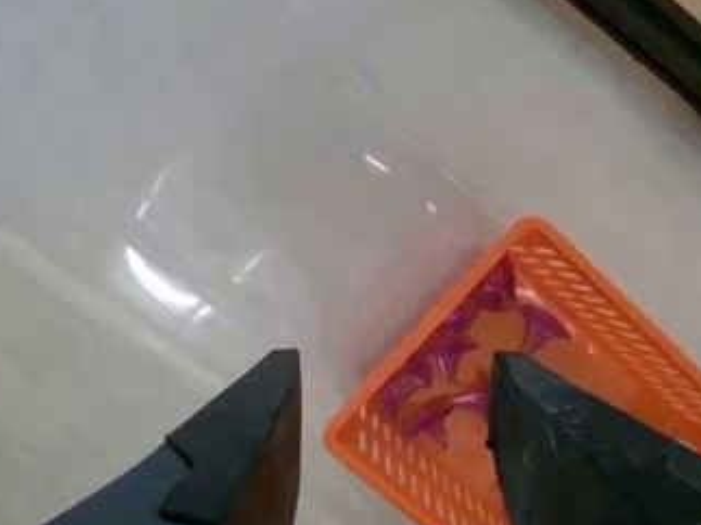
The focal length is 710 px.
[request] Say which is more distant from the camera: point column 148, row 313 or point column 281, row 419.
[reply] point column 148, row 313
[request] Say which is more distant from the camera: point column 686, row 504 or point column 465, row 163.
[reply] point column 465, row 163
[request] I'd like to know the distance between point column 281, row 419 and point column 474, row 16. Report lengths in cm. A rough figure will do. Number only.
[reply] 25
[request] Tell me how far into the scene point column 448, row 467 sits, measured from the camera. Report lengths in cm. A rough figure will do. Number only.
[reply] 32
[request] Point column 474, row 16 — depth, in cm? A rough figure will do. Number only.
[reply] 29
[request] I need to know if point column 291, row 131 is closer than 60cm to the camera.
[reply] Yes.
